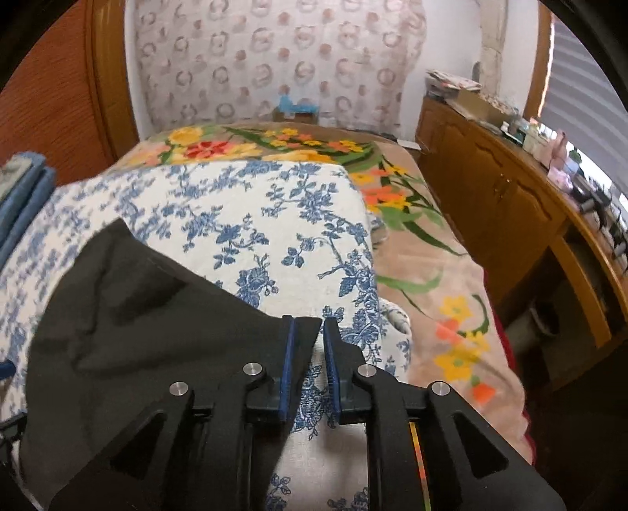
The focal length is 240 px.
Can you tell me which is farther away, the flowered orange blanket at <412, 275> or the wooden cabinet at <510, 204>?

Ranking the flowered orange blanket at <412, 275> and the wooden cabinet at <510, 204> by depth, the farther comes out as the wooden cabinet.

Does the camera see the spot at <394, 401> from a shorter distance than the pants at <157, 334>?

yes

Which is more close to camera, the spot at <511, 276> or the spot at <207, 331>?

Of the spot at <511, 276> and the spot at <207, 331>, the shallower in depth is the spot at <207, 331>.

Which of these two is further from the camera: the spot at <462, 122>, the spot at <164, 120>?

Of the spot at <462, 122> and the spot at <164, 120>, the more distant from the viewpoint is the spot at <164, 120>.

